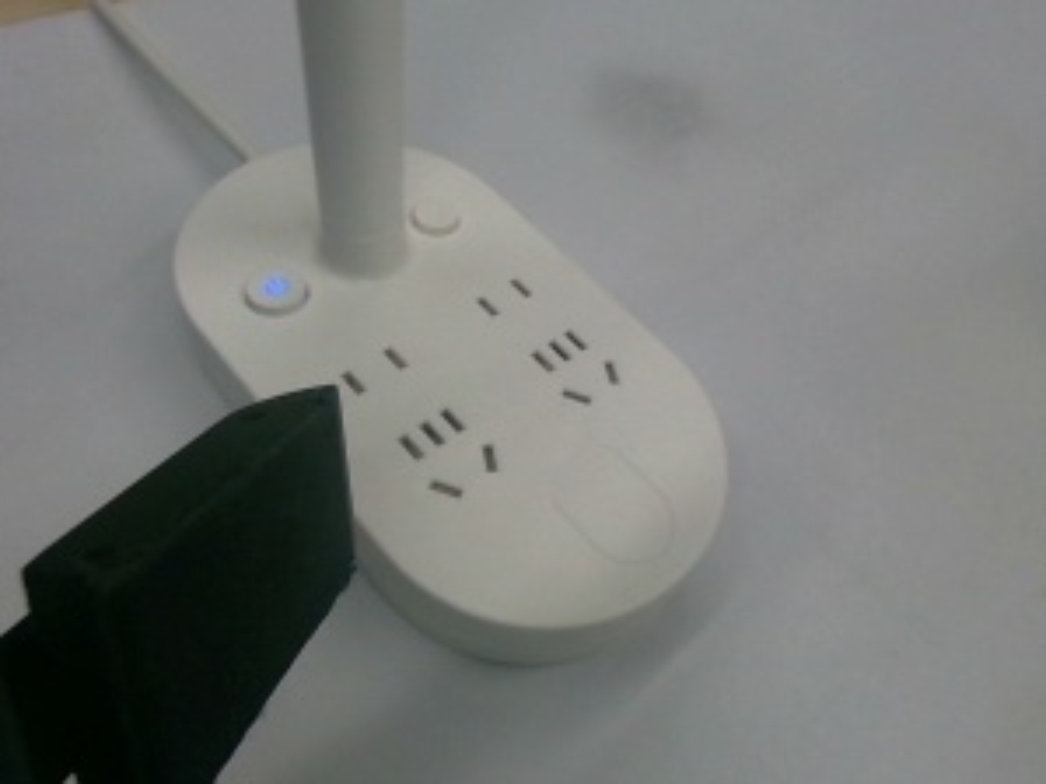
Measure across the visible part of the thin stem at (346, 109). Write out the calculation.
Physical span ~ 2.1 cm
Endpoints: (311, 111), (402, 107)
Span in pixels = sqrt((402 - 311)**2 + (111 - 107)**2) = 91 px
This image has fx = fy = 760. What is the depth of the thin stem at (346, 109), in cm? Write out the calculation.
Distance = focal length * physical span / span in pixels = 760 * 2.1 / 91 = 17.5 cm
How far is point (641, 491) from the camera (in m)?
0.194
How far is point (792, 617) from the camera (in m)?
0.216
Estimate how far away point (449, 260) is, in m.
0.224
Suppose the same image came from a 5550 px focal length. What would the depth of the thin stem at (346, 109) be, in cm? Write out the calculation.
Distance = focal length * physical span / span in pixels = 5550 * 2.1 / 91 = 128.1 cm
